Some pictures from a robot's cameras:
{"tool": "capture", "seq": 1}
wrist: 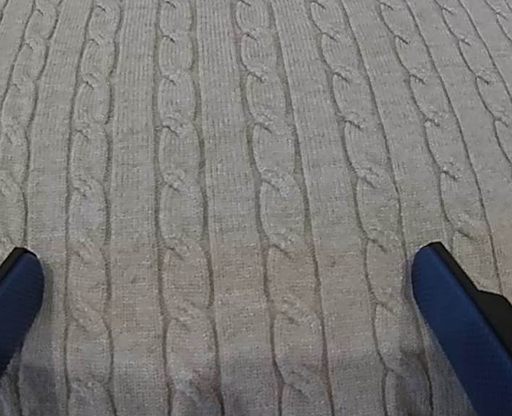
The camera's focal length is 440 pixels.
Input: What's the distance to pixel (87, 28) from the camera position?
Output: About 13.8 cm
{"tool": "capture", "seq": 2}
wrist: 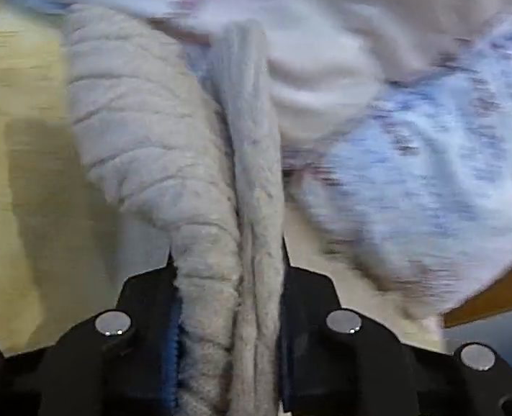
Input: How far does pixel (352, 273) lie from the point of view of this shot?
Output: About 40.0 cm
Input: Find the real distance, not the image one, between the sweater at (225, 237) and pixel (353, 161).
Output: About 24.8 cm
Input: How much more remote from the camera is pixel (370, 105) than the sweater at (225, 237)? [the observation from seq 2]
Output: About 21.3 cm
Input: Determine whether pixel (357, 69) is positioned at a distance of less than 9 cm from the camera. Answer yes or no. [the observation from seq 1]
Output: No
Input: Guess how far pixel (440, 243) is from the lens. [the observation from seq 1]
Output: About 10.7 cm
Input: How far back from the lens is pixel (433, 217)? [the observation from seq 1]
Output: About 11.7 cm
